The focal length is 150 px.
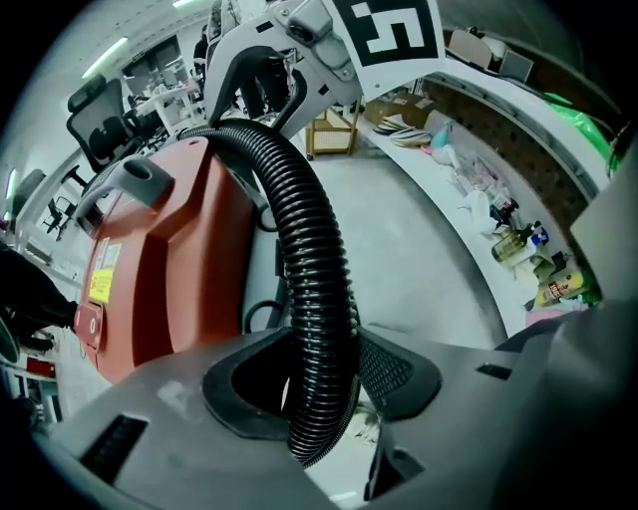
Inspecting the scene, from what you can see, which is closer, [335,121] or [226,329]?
[226,329]

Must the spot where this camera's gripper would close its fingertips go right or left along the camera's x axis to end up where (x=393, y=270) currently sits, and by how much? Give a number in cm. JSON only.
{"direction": "right", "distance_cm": 24.8}

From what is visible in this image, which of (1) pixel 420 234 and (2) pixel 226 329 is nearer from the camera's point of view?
(2) pixel 226 329

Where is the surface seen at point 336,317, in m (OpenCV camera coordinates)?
(0.007, 0.033, 0.075)

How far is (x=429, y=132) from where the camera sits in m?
0.583

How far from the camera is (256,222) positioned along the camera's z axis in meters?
0.155

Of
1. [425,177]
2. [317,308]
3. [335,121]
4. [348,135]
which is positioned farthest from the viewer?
[335,121]

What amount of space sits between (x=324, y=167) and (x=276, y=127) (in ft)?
2.511

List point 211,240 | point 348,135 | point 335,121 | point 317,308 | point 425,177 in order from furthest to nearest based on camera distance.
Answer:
1. point 335,121
2. point 348,135
3. point 425,177
4. point 211,240
5. point 317,308

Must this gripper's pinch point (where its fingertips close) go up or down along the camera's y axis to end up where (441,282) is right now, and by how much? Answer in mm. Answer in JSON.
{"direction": "down", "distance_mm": 56}

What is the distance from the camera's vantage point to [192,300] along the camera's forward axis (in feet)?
0.254

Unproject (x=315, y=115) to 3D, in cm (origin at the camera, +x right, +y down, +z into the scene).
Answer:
(-0.8, -13.7, 11.7)

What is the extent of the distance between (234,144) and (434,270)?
2.227ft

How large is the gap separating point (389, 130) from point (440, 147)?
0.270 meters

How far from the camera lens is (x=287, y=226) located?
0.270ft

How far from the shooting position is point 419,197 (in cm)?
69.0

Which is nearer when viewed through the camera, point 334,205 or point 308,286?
point 308,286

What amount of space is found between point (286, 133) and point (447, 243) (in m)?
0.745

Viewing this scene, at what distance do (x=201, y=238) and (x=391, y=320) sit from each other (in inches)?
20.56

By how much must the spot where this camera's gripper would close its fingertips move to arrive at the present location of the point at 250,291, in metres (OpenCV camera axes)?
(-0.073, -0.020, 0.016)

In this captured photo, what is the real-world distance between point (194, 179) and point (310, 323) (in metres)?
0.141

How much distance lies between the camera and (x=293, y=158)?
0.295ft

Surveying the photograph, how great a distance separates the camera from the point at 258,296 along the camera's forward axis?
4.93 inches

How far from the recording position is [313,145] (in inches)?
29.45

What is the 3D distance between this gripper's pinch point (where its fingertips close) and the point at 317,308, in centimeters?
4.6

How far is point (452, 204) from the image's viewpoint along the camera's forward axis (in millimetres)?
445

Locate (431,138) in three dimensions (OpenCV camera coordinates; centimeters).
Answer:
(57.3, -61.6, 58.3)
